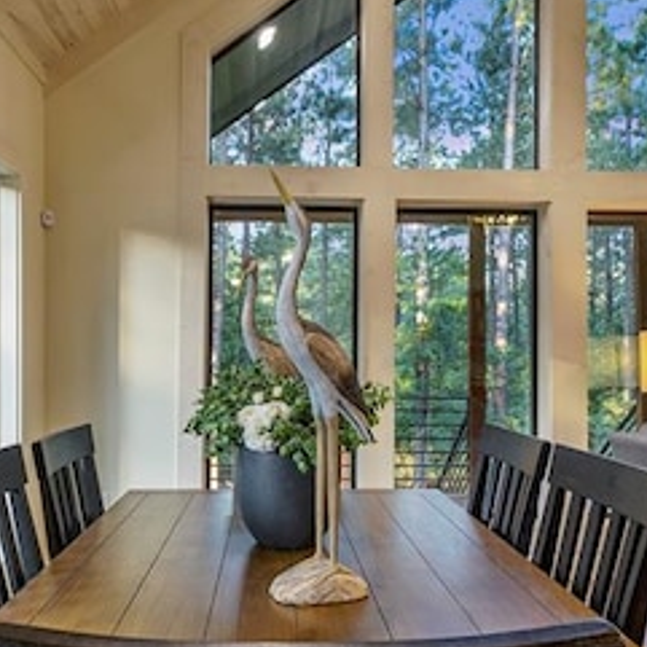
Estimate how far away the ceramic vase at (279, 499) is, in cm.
174.9
